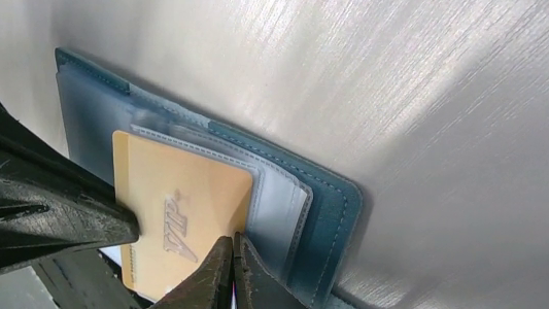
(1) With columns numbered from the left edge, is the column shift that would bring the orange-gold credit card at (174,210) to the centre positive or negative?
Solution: positive
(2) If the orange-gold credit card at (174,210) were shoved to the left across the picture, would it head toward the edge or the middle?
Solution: the edge
